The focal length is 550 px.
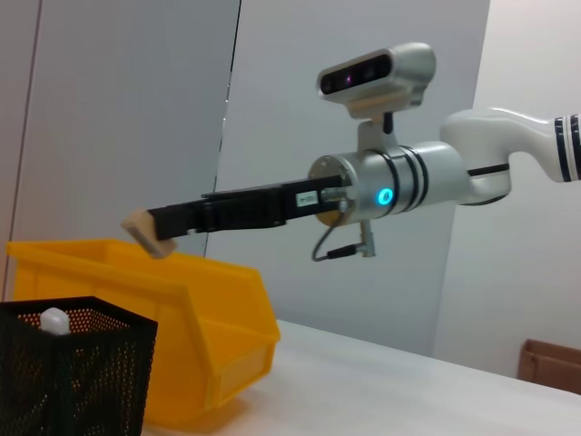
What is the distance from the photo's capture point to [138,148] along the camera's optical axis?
73.3cm

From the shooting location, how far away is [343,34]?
0.907 m

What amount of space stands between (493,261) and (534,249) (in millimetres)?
189

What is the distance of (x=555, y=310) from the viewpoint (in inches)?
102.82

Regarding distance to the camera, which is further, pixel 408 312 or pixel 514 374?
pixel 514 374

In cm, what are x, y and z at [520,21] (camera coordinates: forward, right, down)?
(252.3, 106.7, -90.2)

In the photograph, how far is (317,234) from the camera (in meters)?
0.924

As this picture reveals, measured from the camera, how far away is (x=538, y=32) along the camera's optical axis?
2516 millimetres

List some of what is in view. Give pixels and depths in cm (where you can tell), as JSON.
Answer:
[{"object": "pen holder", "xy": [73, 367], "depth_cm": 30.4}, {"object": "eraser", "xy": [148, 232]}]

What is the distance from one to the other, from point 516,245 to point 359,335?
195.8 cm

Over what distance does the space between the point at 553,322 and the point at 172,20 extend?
8.030 ft

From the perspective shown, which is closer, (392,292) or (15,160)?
(15,160)

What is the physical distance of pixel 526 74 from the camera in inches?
99.79

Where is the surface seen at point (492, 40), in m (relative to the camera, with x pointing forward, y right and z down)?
(2.556, 0.952, -0.826)

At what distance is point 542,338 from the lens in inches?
103.22

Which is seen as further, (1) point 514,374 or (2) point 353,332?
(1) point 514,374

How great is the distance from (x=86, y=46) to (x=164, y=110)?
16.8 cm

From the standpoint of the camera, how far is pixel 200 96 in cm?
85.2
